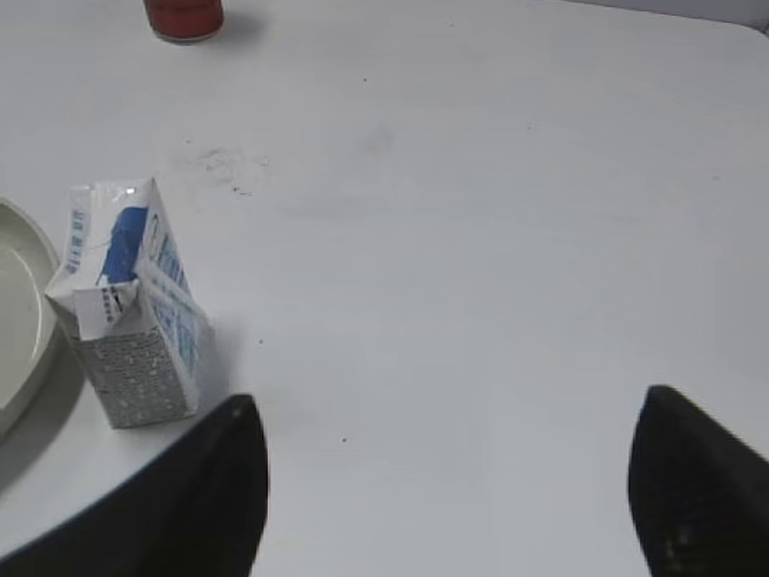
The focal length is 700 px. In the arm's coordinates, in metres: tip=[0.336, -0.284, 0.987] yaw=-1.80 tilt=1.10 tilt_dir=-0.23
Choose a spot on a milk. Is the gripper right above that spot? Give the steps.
Milk: at (125, 315)
Where the gripper would land: below the picture
Offset right in the picture ≈ -0.130 m
Offset up in the picture ≈ 0.124 m
Picture right, in the arm's axes = (cos(yaw), sin(yaw)) = (cos(-1.80), sin(-1.80)) = (-0.227, -0.974)
Picture up, in the arm's axes = (-sin(yaw), cos(yaw)) = (0.974, -0.227)
Move = offset right * picture right + offset up * picture up = -0.130 * (-0.227, -0.974) + 0.124 * (0.974, -0.227) = (0.150, 0.098) m
Goal = tip + move = (0.336, -0.284) + (0.150, 0.098) = (0.486, -0.186) m
Distance to move = sqrt(0.150^2 + 0.098^2) = 0.179 m
Lined up (within 0.02 m)? 0.179 >= 0.02, so no
